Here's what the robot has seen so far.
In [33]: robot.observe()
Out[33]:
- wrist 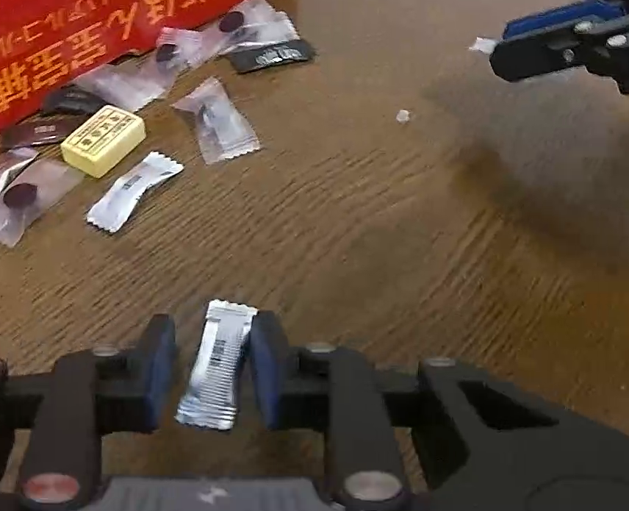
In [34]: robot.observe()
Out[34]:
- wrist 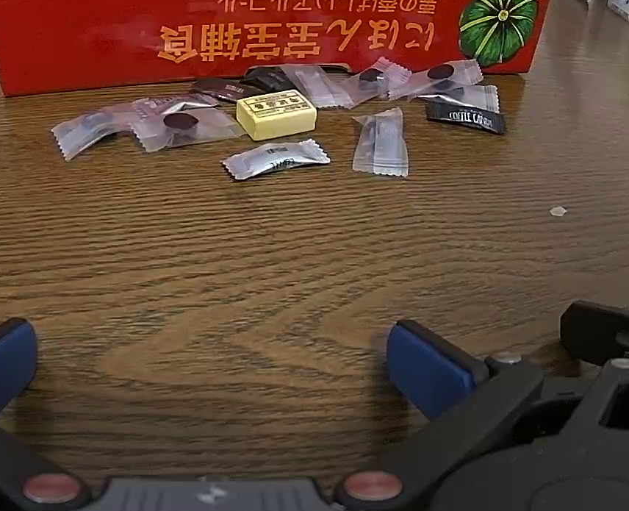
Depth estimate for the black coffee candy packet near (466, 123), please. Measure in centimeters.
roughly 27.0 centimetres
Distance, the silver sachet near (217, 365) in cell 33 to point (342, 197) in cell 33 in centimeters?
roughly 8.6 centimetres
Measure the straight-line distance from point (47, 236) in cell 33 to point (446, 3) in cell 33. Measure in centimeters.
roughly 28.6 centimetres
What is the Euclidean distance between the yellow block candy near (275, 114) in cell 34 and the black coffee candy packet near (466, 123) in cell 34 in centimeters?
roughly 10.2 centimetres
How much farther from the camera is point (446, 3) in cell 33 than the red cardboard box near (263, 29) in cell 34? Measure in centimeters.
7.0 centimetres
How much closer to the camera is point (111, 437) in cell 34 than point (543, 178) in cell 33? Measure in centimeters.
10.2 centimetres
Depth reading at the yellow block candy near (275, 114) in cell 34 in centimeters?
roughly 23.5 centimetres
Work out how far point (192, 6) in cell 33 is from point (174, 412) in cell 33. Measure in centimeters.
roughly 21.6 centimetres
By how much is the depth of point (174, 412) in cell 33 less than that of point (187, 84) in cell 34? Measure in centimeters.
11.4 centimetres
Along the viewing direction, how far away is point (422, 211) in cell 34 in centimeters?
roughly 21.8 centimetres
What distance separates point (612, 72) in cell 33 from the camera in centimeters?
roughly 16.7 centimetres
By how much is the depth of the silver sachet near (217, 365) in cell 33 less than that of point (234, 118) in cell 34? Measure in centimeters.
8.5 centimetres
